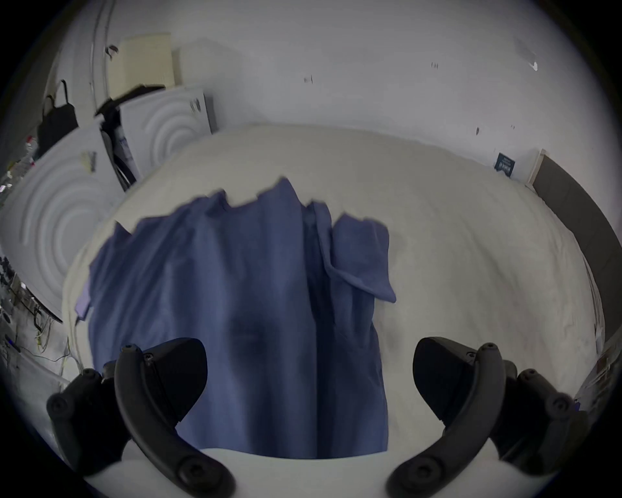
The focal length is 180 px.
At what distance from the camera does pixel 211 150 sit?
52.9 centimetres

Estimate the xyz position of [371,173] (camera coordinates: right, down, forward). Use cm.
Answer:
(13.3, -16.9, 37.3)

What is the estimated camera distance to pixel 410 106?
0.671 meters

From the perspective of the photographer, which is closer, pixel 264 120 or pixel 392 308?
pixel 392 308

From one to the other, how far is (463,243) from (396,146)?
1.652ft

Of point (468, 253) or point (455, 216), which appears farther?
point (455, 216)

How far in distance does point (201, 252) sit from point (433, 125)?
45.64 inches

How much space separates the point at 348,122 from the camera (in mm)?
831

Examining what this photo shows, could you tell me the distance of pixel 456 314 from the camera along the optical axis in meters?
0.162

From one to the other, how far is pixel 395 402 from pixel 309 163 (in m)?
0.449

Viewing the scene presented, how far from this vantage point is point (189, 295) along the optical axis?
15.9 cm

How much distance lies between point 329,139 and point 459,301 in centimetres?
60.6

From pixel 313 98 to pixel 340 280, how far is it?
102.9cm

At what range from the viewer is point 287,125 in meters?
0.748

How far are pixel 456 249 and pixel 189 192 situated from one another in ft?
1.694

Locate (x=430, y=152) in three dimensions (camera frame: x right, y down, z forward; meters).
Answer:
(0.483, -0.393, 0.578)

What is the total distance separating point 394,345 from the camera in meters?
0.148

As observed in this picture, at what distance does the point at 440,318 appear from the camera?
0.161 meters

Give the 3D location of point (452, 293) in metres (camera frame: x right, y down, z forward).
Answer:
(0.173, 0.054, 0.179)

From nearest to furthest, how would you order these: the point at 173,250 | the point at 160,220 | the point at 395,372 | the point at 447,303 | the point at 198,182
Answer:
the point at 395,372 < the point at 447,303 < the point at 173,250 < the point at 160,220 < the point at 198,182

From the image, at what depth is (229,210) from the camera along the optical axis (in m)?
0.263

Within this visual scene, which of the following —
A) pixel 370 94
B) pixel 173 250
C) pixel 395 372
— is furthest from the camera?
pixel 370 94

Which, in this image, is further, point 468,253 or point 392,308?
point 468,253
